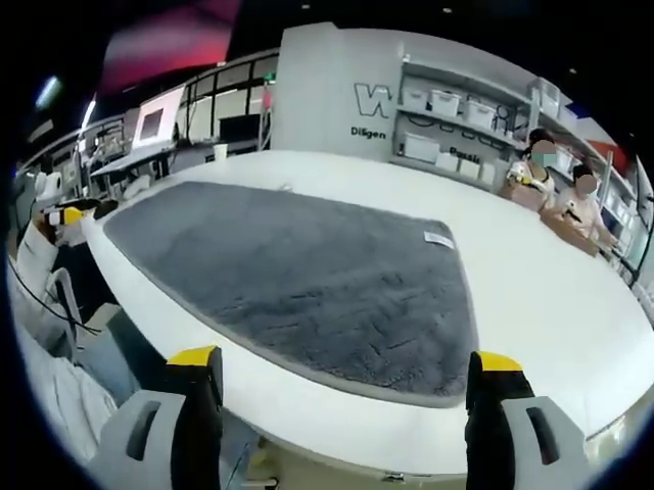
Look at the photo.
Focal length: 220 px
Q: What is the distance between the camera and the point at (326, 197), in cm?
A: 44.7 cm
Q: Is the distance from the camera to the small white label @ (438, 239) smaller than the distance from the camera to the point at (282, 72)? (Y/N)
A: Y
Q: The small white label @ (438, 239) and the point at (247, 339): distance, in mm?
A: 305 mm
